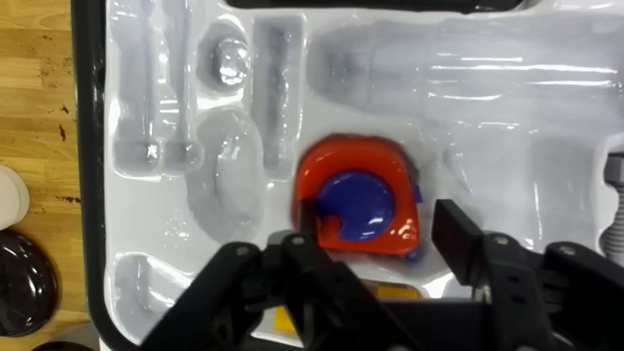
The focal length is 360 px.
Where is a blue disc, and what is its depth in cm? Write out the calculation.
Location: (356, 196)
Opposite edges: (332, 177), (383, 231)
Size in pixels = √((383 - 332)² + (231 - 177)²) = 74 px
Real size ≈ 3.4 cm
Distance from the camera = focal length · real size / size in pixels = 360 · 3.4 / 74 = 16.5 cm
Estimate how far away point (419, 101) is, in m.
0.172
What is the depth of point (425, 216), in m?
0.176
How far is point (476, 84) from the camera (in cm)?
17.1
